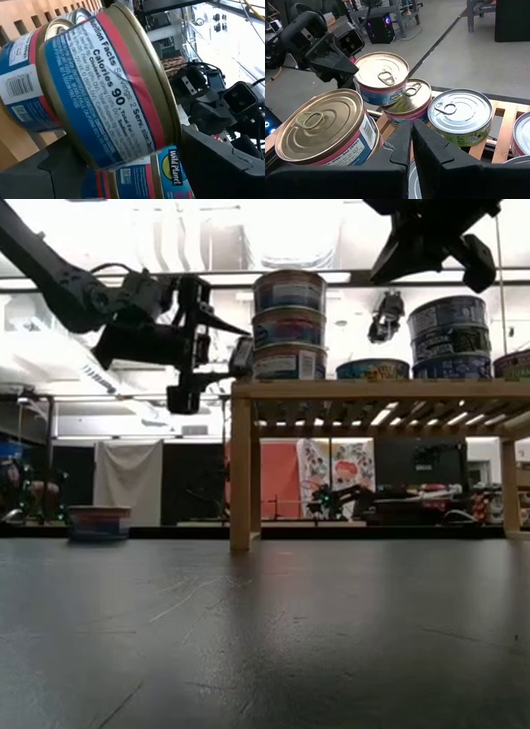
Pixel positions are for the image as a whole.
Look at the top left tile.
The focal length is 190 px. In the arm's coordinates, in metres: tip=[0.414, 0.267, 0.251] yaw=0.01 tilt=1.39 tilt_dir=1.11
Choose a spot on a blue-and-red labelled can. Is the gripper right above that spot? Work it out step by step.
Blue-and-red labelled can: at (102, 92)
Spot straight below the gripper: (20, 154)
Offset right in the picture ≈ -0.042 m (measured in the arm's xy plane; from this camera angle, the point appears right of the landing spot)
Offset up in the picture ≈ -0.005 m (measured in the arm's xy plane; from this camera angle, the point appears above the landing spot)
Picture right, in the arm's axes = (cos(yaw), sin(yaw)) = (cos(0.01), sin(0.01)) = (1.000, 0.010)
Picture up, in the arm's axes = (-sin(yaw), cos(yaw)) = (-0.010, 1.000)
Move = offset right × picture right + offset up × picture up = -0.042 × (1.000, 0.010) + (-0.005) × (-0.010, 1.000) = (-0.042, -0.005) m
Target = tip + move = (0.414, 0.267) + (-0.042, -0.005) = (0.372, 0.262) m
Length of the move = √((-0.042)² + (-0.005)²) = 0.042 m
Lined up (within 0.02 m)? 0.042 ≥ 0.02, so no
